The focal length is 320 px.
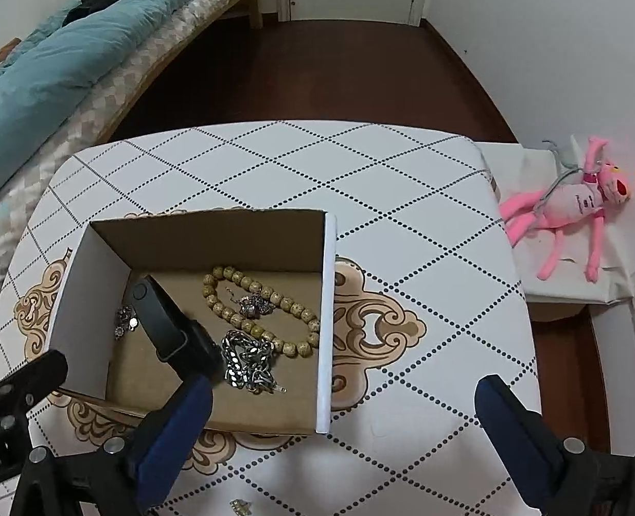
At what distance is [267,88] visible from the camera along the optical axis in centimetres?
114.2

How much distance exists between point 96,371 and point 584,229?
2.730 ft

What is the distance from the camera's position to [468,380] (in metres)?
0.187

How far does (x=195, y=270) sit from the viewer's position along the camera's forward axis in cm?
23.1

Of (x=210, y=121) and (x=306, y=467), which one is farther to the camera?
(x=210, y=121)

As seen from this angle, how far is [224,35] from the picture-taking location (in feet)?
5.073

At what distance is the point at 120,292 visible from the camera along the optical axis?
0.723ft

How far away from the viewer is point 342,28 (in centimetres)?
155.0

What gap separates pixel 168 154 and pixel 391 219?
0.248m

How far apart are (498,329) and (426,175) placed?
15.7 cm

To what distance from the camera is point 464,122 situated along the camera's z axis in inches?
40.88

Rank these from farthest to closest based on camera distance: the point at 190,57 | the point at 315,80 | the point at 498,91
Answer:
1. the point at 190,57
2. the point at 315,80
3. the point at 498,91

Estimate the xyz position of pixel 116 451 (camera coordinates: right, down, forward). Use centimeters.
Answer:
(-5.4, 4.8, 5.8)

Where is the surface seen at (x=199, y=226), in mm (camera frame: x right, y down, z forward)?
(-73, -20, 188)

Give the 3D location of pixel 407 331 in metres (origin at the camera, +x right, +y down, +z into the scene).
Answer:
(0.062, 0.050, 0.208)

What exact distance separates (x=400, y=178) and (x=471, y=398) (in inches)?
7.81

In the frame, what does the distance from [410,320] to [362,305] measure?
3.6cm

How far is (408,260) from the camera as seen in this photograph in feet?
0.775

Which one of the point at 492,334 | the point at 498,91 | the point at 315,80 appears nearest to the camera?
the point at 492,334

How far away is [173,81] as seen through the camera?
4.088 ft

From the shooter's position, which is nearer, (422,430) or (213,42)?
(422,430)

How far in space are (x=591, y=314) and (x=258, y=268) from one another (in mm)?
773

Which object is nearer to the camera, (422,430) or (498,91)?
(422,430)
